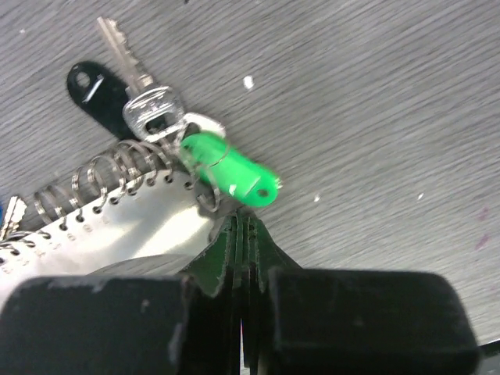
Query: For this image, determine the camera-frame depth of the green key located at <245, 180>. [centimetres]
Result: 13.7 cm
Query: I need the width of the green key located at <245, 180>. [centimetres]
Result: 1.8 cm
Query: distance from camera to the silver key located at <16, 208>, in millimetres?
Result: 154 mm
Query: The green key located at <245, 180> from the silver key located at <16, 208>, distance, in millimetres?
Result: 118 mm
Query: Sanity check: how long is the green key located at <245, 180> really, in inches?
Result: 1.9 in
